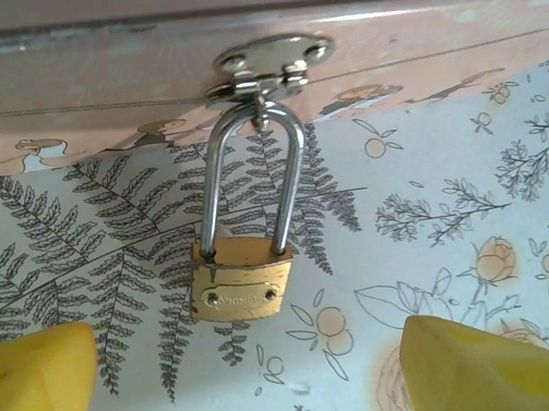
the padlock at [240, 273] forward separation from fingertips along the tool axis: 31 millimetres.
